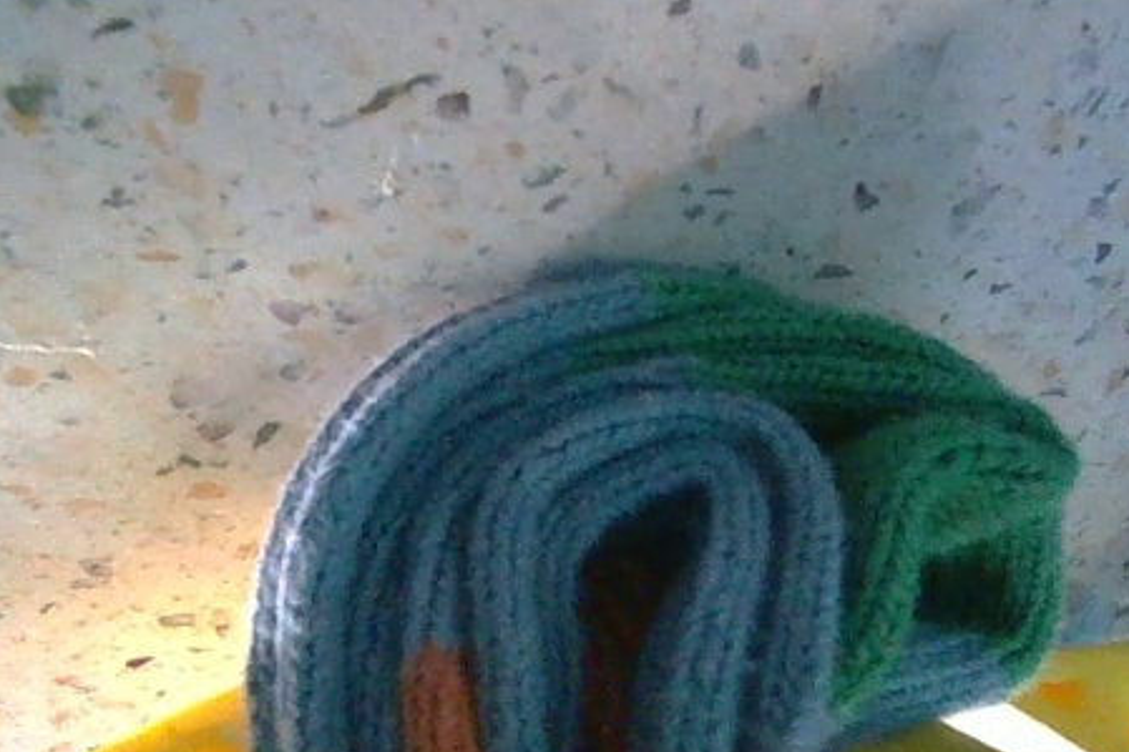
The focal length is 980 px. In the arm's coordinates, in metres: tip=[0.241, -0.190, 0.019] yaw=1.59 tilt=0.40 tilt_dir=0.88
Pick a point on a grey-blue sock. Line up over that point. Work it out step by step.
Grey-blue sock: at (561, 592)
Going straight down, the gripper lands at: (513, 586)
Gap right in the image ≈ -0.002 m
Gap up in the image ≈ 0.032 m
Image right, in the arm's axes = (cos(yaw), sin(yaw)) = (cos(1.59), sin(1.59)) = (-0.019, 1.000)
Image up, in the arm's axes = (-sin(yaw), cos(yaw)) = (-1.000, -0.019)
Move = gap right × image right + gap up × image up = -0.002 × (-0.019, 1.000) + 0.032 × (-1.000, -0.019) = (-0.032, -0.003) m
Target = tip + move = (0.241, -0.190) + (-0.032, -0.003) = (0.209, -0.193) m
Distance to move = √((-0.032)² + (-0.003)²) = 0.032 m
Already lined up (within 0.02 m)? 0.032 ≥ 0.02, so no
